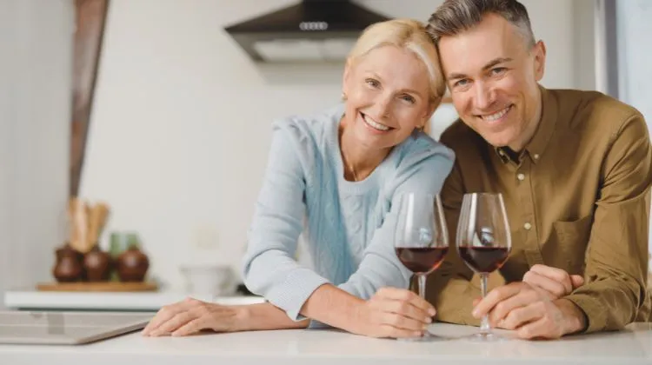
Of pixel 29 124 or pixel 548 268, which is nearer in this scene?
pixel 548 268

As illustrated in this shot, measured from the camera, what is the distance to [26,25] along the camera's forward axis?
3.70 metres

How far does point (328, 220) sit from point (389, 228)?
0.22 m

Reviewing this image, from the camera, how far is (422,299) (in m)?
1.24

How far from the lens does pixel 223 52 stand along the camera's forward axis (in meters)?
3.91

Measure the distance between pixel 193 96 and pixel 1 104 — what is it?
91 centimetres

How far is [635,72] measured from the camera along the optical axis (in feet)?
10.6

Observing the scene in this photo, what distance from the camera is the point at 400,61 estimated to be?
5.14ft

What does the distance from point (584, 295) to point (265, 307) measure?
578 mm

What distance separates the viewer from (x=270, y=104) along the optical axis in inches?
152

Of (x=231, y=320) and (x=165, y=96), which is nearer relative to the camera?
(x=231, y=320)

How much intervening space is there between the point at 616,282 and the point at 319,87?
252cm

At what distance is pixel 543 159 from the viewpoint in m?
1.74

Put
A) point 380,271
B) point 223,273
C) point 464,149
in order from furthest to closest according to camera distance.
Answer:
point 223,273 > point 464,149 > point 380,271

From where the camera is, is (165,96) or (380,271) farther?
(165,96)

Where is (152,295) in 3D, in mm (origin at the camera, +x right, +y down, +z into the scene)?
(-750, 490, 3352)

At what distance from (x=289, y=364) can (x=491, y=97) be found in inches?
32.6

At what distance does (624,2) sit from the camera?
3.38 metres

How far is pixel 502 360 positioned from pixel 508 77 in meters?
0.79

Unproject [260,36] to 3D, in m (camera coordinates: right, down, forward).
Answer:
(-0.28, -0.63, 3.36)

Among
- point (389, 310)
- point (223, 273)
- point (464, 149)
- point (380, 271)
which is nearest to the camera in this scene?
point (389, 310)

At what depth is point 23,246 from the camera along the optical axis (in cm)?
362

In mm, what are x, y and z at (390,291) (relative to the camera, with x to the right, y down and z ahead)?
(106, 179, 1274)
